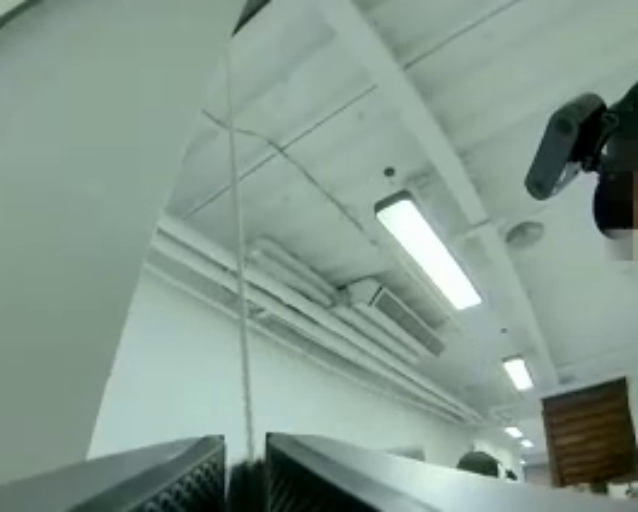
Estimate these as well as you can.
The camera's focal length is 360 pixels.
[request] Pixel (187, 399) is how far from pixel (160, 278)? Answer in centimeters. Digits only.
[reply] 72.7
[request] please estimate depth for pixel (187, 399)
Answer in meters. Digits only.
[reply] 1.882
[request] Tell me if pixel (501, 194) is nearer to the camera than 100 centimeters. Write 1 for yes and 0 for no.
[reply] 0
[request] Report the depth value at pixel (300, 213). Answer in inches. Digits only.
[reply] 81.2
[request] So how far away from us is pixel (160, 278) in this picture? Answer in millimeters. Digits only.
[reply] 2015
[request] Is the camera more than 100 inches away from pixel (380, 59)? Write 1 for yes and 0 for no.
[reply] 0
